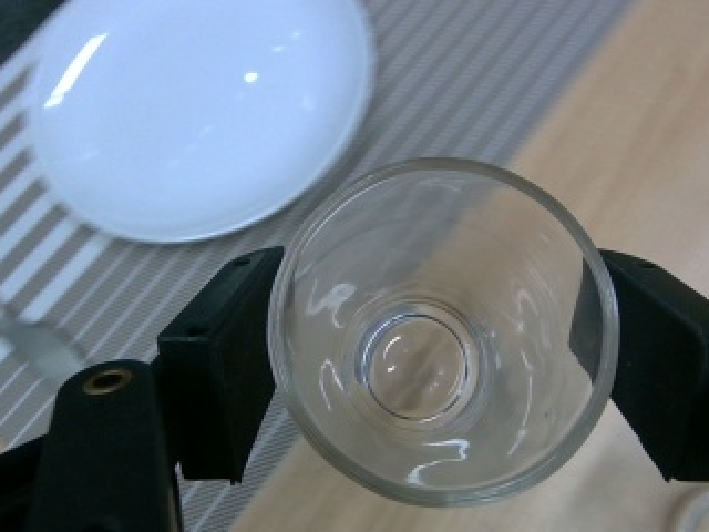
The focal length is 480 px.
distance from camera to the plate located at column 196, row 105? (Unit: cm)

29.3 cm

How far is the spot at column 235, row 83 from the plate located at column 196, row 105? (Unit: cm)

2.7 cm

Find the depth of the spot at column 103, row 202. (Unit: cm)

27.3 cm

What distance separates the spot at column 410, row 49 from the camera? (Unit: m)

0.283 m

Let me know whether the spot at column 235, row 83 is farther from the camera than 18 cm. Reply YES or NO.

YES

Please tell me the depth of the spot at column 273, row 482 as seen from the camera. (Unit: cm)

23.1 cm

